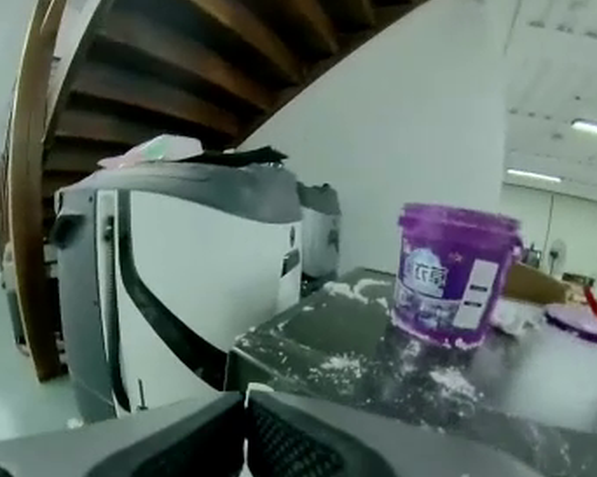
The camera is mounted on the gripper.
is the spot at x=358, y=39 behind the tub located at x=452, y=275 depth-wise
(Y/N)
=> Y
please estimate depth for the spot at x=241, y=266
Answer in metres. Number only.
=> 0.488
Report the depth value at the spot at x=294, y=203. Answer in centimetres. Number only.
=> 67.7
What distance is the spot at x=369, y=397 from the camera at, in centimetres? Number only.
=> 19.7
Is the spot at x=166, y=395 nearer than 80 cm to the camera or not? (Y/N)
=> Y
